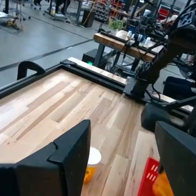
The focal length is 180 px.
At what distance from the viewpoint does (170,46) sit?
0.494 meters

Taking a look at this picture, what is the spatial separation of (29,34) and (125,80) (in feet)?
12.541

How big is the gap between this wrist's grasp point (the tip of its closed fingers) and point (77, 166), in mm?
40

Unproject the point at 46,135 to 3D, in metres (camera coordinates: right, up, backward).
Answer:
(-0.129, -0.096, -0.453)

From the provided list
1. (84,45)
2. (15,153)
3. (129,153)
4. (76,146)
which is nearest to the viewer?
(76,146)

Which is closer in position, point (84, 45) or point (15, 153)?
point (15, 153)

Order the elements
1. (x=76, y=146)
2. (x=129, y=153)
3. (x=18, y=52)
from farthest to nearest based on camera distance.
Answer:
1. (x=18, y=52)
2. (x=129, y=153)
3. (x=76, y=146)

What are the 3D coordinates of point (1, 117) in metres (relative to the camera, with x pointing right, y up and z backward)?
(-0.246, -0.050, -0.464)

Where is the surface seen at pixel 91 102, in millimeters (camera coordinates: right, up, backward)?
(-22, -17, -644)

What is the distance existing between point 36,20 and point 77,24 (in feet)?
3.798

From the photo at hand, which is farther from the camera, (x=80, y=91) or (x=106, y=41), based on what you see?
(x=106, y=41)

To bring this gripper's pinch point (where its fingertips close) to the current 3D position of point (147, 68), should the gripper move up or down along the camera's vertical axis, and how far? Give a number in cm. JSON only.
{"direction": "up", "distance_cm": 13.0}

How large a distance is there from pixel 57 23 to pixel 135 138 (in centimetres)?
533.3

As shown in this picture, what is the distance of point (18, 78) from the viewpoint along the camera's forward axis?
0.691 meters

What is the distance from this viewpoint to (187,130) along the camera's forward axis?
10.28 inches

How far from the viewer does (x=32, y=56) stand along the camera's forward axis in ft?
10.001

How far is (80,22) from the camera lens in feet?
16.796

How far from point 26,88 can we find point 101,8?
4505 millimetres

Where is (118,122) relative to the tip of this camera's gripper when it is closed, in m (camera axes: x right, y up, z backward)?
(0.053, -0.062, -0.474)

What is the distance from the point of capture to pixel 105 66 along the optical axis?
2.277 metres

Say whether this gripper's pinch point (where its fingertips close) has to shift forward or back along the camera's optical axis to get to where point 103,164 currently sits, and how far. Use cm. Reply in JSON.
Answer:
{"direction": "forward", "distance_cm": 31.2}

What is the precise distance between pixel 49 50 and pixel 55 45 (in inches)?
18.02

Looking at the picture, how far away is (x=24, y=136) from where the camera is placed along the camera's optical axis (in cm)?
43.3

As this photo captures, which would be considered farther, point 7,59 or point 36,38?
point 36,38

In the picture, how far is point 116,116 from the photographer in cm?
60.8

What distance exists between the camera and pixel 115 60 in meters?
2.356

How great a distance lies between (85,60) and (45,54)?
1353 millimetres
